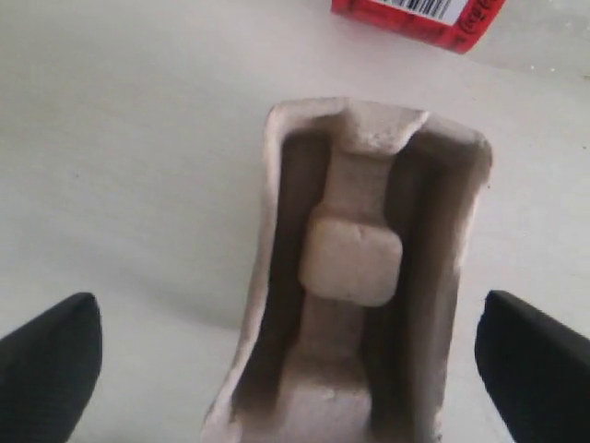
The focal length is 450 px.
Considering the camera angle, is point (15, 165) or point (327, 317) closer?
point (327, 317)

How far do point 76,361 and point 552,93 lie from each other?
0.180 m

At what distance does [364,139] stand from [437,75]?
9.4 cm

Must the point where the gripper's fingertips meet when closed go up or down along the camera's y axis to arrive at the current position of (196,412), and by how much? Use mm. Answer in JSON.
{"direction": "down", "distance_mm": 47}

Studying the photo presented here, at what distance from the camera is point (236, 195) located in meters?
0.175

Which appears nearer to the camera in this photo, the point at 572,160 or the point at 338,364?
the point at 338,364

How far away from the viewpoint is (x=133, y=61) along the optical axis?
0.176 meters

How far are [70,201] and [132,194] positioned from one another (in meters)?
0.024

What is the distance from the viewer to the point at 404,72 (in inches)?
6.85

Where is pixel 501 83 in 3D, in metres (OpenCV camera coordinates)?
(0.078, -0.045, 0.173)

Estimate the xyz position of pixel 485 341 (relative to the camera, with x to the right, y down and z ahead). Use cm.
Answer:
(4.9, 3.6, 11.7)

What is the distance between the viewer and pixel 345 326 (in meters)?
0.106

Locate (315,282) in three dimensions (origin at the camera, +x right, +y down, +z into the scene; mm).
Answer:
(5, 18, 102)

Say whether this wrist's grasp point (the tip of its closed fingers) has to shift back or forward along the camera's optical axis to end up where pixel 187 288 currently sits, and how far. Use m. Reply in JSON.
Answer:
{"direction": "forward", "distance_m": 0.054}

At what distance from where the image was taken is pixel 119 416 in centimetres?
17.3

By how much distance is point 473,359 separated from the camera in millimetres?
173

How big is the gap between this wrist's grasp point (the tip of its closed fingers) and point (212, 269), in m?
0.063

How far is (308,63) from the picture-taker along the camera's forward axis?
175 millimetres

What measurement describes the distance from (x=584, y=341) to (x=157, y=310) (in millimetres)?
139

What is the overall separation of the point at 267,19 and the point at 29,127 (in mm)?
100

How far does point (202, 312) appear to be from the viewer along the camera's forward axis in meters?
0.174

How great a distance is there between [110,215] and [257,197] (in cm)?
5.7

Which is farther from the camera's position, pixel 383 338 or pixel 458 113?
pixel 458 113

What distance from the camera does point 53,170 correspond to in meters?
0.176

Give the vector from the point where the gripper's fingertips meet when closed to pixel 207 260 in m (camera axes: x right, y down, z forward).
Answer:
(-0.032, -0.010, 0.054)
